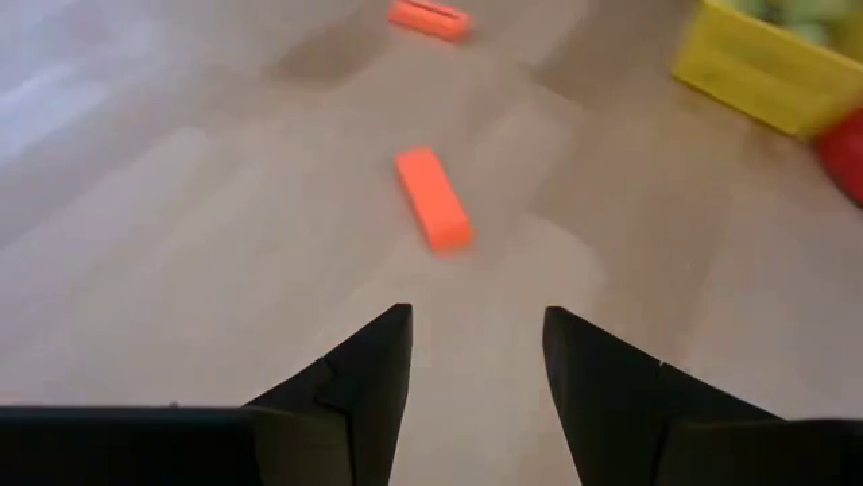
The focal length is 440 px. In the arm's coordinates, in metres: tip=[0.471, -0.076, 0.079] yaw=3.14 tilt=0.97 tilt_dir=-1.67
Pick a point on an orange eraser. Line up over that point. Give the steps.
Orange eraser: pixel (441, 216)
Where the gripper would land: (434, 409)
Error right in the image ≈ 0.002 m
Error up in the image ≈ 0.088 m
Image right, in the arm's axes = (cos(yaw), sin(yaw)) = (cos(3.14), sin(3.14)) = (-1.000, 0.002)
Image up, in the arm's axes = (-sin(yaw), cos(yaw)) = (-0.002, -1.000)
Move = error right * image right + error up * image up = 0.002 * (-1.000, 0.002) + 0.088 * (-0.002, -1.000) = (-0.002, -0.088) m
New position = tip + move = (0.471, -0.076) + (-0.002, -0.088) = (0.469, -0.164) m
Length of the move = sqrt((-0.002)^2 + (-0.088)^2) = 0.088 m
Already lined up (within 0.02 m)? 0.088 >= 0.02, so no
